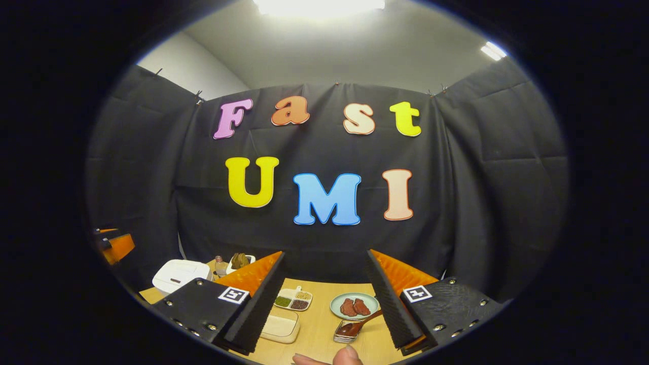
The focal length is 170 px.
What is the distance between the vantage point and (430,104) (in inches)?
33.55

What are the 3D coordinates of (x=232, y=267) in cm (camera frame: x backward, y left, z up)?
(-52.5, 39.4, -39.6)

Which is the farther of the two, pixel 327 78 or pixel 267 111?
pixel 327 78

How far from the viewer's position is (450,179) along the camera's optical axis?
0.725 metres

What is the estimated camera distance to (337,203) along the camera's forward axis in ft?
2.656

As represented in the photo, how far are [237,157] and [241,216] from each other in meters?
0.377

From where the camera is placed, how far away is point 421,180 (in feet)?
2.593

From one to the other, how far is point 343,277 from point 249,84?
3618 mm

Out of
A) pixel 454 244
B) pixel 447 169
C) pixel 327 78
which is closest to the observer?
pixel 454 244

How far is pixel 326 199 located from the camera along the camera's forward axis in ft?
2.667

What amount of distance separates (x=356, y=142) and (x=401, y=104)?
1.625 feet

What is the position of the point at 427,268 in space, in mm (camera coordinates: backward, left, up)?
(-664, -570, -529)

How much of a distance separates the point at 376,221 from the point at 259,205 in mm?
612

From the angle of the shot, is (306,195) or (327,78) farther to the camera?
(327,78)

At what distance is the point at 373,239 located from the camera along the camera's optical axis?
2.563 ft

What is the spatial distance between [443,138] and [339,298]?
45.10 inches

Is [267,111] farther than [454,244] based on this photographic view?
Yes

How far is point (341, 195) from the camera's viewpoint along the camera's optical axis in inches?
32.03

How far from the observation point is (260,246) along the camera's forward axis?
31.40 inches

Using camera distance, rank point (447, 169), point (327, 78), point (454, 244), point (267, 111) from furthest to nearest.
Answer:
1. point (327, 78)
2. point (267, 111)
3. point (447, 169)
4. point (454, 244)

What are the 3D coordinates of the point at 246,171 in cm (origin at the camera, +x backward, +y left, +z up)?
(-82.0, 43.2, 9.1)

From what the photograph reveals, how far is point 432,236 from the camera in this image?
70.5 cm

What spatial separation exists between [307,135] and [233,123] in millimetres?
504
